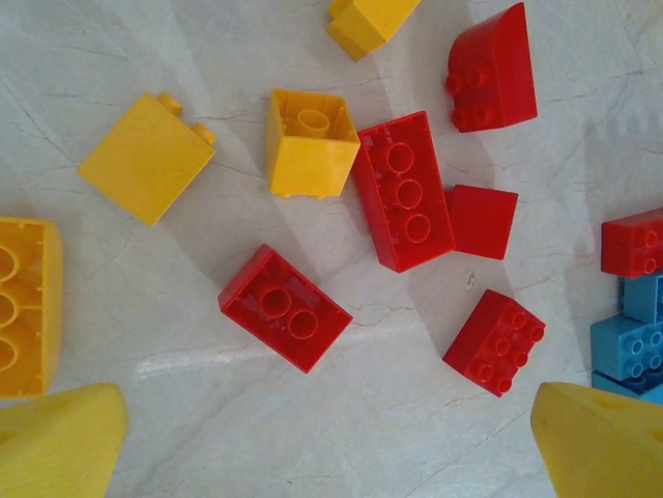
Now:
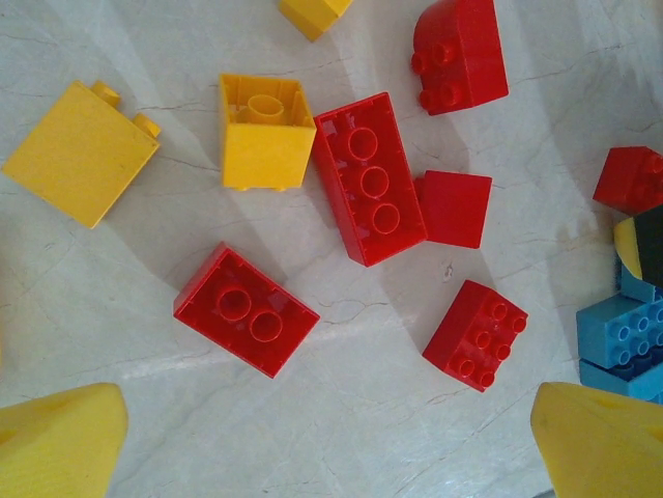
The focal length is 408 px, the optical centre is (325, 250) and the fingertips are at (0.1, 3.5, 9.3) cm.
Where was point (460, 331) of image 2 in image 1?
[481, 337]
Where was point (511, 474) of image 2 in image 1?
[521, 479]
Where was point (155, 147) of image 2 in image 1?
[212, 155]
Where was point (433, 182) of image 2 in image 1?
[463, 195]
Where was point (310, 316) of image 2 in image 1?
[344, 317]
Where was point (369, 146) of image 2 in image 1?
[405, 160]
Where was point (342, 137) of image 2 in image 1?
[380, 150]
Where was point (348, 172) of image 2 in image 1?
[384, 184]
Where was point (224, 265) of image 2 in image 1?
[268, 265]
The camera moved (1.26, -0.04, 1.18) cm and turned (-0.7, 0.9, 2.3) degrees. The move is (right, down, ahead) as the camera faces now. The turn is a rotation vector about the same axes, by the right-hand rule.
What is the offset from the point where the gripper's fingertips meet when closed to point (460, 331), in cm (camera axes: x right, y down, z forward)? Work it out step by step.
Match in image 1: (481, 337)
Lens distortion: small
Corrected for the turn = (481, 337) rotated by (0.7, -0.9, -2.3) degrees = (477, 325)
Shift in x = 477 − 460 = 17 px
Pixels from centre = 477 − 325 = 152 px
Depth = (focal length × move right − pixels from centre × move ahead) / shift = (408 × 1.26 − 152 × 1.18) / 17 = (514.08 − 179.36) / 17 = 334.72 / 17 = 19.7 cm
Right of the camera = (x − centre x) × depth / focal length = (460 − 325) × 19.7 / 408 = 6.5 cm
Down from the camera = (y − centre y) × depth / focal length = (331 − 250) × 19.7 / 408 = 3.9 cm
From the fingertips = (right, down, depth) − fingertips = (6.5, 3.9, 19.7) − (0.1, 3.5, 9.3) = (6.4, 0.4, 10.4) cm
If I closed now, would that point be between the fingertips? no
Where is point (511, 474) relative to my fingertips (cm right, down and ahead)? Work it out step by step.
Match in image 1: (521, 479)
Lens distortion: small, but there's too little parallax to triangulate reliably
Depth by eye ≈ 25.7 cm
Right of the camera ≈ 11.9 cm
Down from the camera ≈ 14.3 cm
From the fingertips = (right, down, depth) − fingertips = (11.9, 14.3, 25.7) − (0.1, 3.5, 9.3) = (11.8, 10.8, 16.4) cm
If I closed now, would that point be between the fingertips? no
